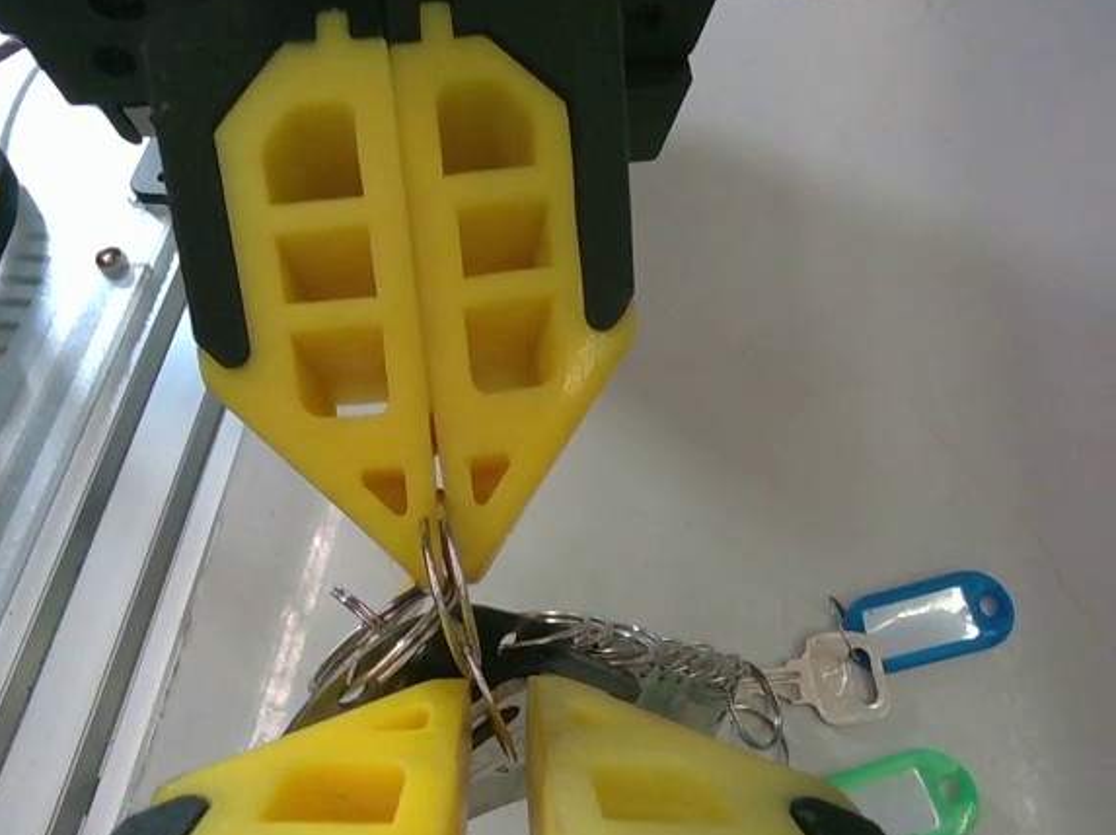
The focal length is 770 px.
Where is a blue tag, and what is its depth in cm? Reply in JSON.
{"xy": [945, 617], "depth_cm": 21.3}
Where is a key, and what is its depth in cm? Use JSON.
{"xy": [824, 682], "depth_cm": 20.9}
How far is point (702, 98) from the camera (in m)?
0.317
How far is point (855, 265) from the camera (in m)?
0.273
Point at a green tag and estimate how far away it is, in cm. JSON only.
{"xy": [918, 793], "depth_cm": 19.5}
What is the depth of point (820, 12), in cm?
33.6
